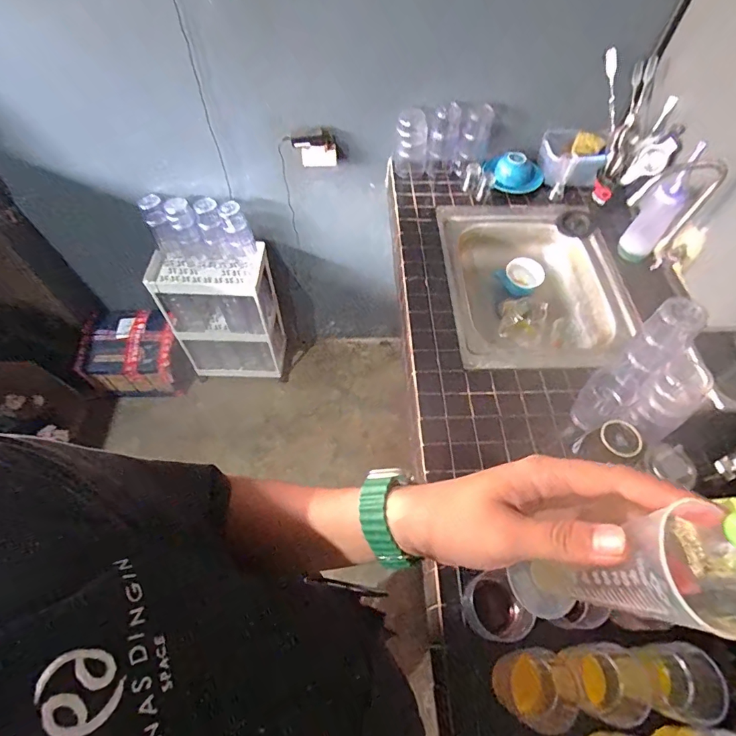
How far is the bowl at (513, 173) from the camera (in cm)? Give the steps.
Edges: (483, 171), (542, 171)
Actual size ≈ 15.7 cm
Size in the image = 542 - 483 = 59 px
Focal length ≈ 430 px
Depth = focal length * actual size / size in the image = 430 * 15.7 / 59 = 114.4 cm
